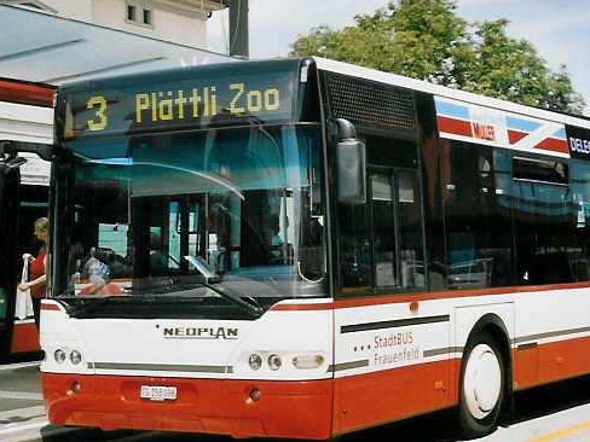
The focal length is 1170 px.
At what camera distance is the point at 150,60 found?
55.9 feet

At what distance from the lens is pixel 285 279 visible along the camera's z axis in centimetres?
790

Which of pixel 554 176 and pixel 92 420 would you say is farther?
pixel 554 176

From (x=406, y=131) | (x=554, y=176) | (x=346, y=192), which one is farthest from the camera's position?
(x=554, y=176)

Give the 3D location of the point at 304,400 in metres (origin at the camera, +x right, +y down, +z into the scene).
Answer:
(0.06, 1.20, 7.85)

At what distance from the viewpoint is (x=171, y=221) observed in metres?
8.26

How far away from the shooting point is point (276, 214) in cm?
793

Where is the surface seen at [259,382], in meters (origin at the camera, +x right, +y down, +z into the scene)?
(-0.24, 1.09, 7.91)

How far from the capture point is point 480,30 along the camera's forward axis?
57437mm

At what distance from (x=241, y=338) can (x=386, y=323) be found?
1.20m

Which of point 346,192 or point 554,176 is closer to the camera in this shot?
point 346,192

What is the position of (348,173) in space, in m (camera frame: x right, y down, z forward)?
(0.36, -0.32, 7.77)

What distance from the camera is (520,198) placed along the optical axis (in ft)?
35.5

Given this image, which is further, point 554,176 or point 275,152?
point 554,176

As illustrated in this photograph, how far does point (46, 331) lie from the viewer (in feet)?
29.3

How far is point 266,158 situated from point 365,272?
109cm

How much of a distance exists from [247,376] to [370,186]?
1714 millimetres

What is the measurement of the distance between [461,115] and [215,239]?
295cm

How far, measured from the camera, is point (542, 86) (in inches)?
2314

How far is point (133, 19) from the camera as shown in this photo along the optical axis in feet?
120

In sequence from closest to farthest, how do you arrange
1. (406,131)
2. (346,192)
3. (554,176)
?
(346,192)
(406,131)
(554,176)

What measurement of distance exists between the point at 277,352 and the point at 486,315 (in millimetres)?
2769

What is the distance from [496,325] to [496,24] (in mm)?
48761
